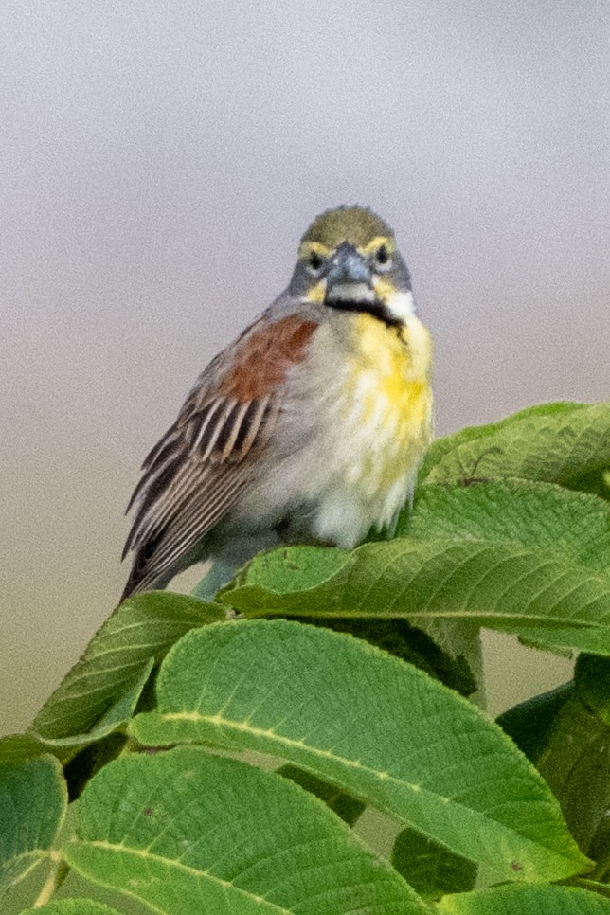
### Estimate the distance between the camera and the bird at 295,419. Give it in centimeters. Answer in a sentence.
Relative to the camera, the bird at 295,419 sits at a depth of 49.6 cm.

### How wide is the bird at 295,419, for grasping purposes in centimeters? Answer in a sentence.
A gripper closing on the bird at 295,419 needs an opening of about 6.1 cm.

